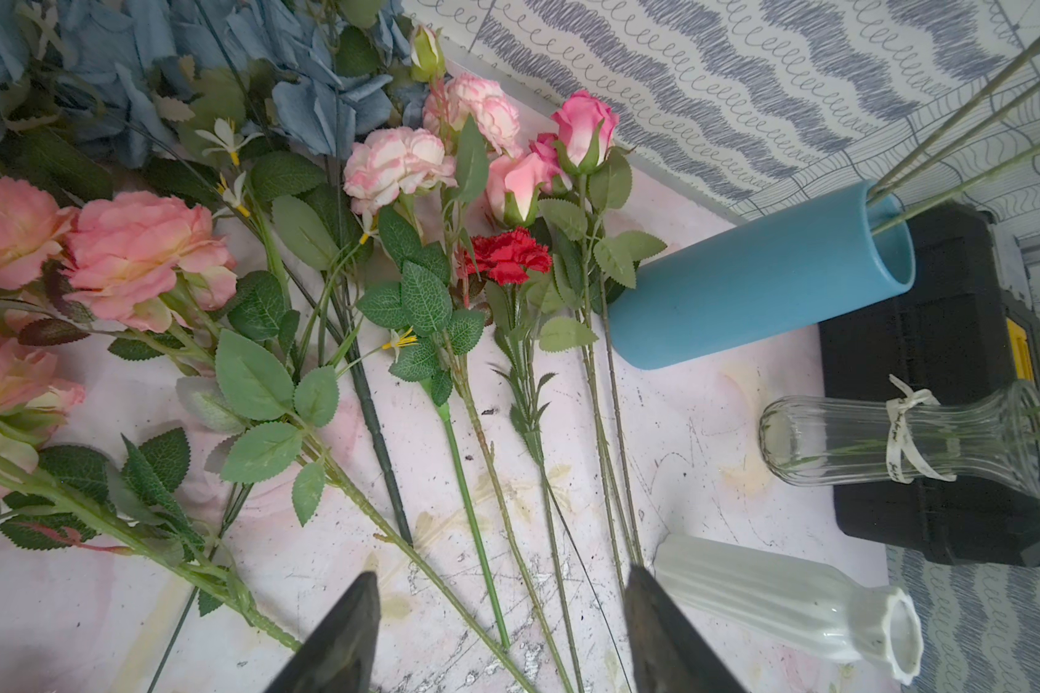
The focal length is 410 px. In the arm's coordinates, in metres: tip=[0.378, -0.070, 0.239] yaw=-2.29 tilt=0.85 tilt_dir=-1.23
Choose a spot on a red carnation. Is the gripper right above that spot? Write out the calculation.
Red carnation: pixel (509, 252)
Where the gripper would land: (346, 513)
Error right in the image ≈ 0.089 m
Error up in the image ≈ 0.171 m
Image right, in the arm's axes = (cos(yaw), sin(yaw)) = (cos(-2.29), sin(-2.29)) = (-0.659, -0.752)
Image up, in the arm's axes = (-sin(yaw), cos(yaw)) = (0.752, -0.659)
Move = error right × image right + error up × image up = 0.089 × (-0.659, -0.752) + 0.171 × (0.752, -0.659) = (0.070, -0.180) m
Target = tip + move = (0.378, -0.070) + (0.070, -0.180) = (0.448, -0.250) m
Distance to move = √(0.070² + (-0.180)²) = 0.193 m
Lined up (within 0.02 m)? 0.193 ≥ 0.02, so no
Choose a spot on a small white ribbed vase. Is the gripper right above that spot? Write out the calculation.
Small white ribbed vase: pixel (789, 596)
Where the gripper would land: (346, 513)
Error right in the image ≈ 0.289 m
Error up in the image ≈ -0.060 m
Image right, in the arm's axes = (cos(yaw), sin(yaw)) = (cos(-2.29), sin(-2.29)) = (-0.659, -0.752)
Image up, in the arm's axes = (-sin(yaw), cos(yaw)) = (0.752, -0.659)
Move = error right × image right + error up × image up = 0.289 × (-0.659, -0.752) + (-0.060) × (0.752, -0.659) = (-0.236, -0.178) m
Target = tip + move = (0.378, -0.070) + (-0.236, -0.178) = (0.142, -0.248) m
Distance to move = √((-0.236)² + (-0.178)²) = 0.296 m
Lined up (within 0.02 m)? 0.296 ≥ 0.02, so no
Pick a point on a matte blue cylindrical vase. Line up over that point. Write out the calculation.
Matte blue cylindrical vase: pixel (797, 268)
Where the gripper would land: (346, 513)
Error right in the image ≈ 0.241 m
Error up in the image ≈ 0.145 m
Image right, in the arm's axes = (cos(yaw), sin(yaw)) = (cos(-2.29), sin(-2.29)) = (-0.659, -0.752)
Image up, in the arm's axes = (-sin(yaw), cos(yaw)) = (0.752, -0.659)
Move = error right × image right + error up × image up = 0.241 × (-0.659, -0.752) + 0.145 × (0.752, -0.659) = (-0.050, -0.277) m
Target = tip + move = (0.378, -0.070) + (-0.050, -0.277) = (0.328, -0.347) m
Distance to move = √((-0.050)² + (-0.277)²) = 0.281 m
Lined up already (within 0.02 m)? 0.281 ≥ 0.02, so no
